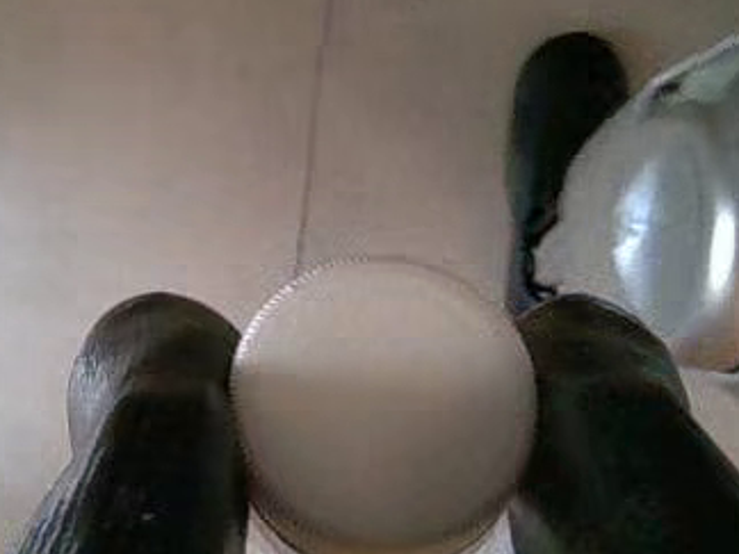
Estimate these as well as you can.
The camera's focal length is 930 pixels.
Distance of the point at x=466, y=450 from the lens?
8.2 cm
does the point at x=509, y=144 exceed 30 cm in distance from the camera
yes
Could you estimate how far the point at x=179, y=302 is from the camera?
9.6 cm
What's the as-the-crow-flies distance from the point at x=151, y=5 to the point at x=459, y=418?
60.0 cm
